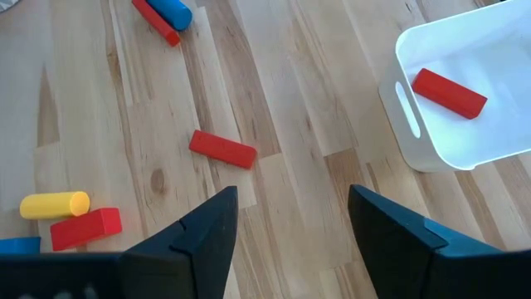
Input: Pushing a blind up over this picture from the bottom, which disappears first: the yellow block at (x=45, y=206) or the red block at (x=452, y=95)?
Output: the yellow block
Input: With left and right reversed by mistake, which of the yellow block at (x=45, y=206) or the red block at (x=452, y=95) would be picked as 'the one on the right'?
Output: the yellow block
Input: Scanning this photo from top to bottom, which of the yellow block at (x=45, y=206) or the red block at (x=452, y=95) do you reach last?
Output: the yellow block
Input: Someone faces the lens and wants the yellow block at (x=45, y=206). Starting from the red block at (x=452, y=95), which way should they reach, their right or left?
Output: right
